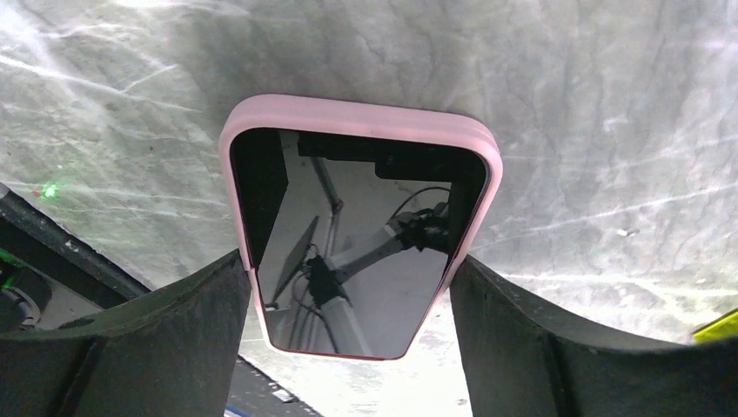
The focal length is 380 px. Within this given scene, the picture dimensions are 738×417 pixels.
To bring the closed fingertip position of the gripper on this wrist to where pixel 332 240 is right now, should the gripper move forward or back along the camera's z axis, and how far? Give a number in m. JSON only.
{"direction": "back", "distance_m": 0.027}

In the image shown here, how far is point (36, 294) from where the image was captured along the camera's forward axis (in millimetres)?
143

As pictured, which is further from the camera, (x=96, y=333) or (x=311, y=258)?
(x=311, y=258)

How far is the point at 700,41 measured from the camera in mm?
86

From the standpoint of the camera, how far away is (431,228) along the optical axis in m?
0.12

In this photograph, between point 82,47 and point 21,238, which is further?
point 21,238

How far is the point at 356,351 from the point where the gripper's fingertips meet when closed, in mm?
57

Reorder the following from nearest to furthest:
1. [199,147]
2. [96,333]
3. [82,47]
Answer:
1. [96,333]
2. [82,47]
3. [199,147]

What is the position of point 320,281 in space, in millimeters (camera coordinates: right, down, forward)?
(-17, 26, 139)

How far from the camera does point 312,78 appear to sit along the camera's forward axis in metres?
0.09

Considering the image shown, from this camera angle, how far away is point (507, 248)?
14.7cm

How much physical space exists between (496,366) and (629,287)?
11.6cm

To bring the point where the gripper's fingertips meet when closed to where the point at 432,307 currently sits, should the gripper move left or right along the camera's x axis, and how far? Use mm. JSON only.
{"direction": "right", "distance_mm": 32}

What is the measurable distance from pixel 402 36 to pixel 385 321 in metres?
0.11

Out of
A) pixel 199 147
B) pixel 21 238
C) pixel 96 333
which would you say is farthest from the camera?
pixel 21 238

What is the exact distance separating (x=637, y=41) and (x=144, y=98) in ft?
0.40

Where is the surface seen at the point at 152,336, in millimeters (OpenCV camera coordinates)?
(-44, 26, 76)

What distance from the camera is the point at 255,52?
8.9cm

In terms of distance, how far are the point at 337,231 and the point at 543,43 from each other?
7.6 cm

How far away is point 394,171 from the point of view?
0.336 ft

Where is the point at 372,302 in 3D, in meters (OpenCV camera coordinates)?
(0.002, 0.036, 0.148)

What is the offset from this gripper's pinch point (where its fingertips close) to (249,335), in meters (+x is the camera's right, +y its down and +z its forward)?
(-0.061, 0.054, 0.064)

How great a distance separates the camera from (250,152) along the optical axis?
3.80 inches

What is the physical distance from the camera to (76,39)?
86 millimetres

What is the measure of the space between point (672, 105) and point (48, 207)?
19.8 centimetres

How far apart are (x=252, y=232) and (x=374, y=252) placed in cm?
4.0

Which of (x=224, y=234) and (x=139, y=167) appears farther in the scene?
(x=224, y=234)
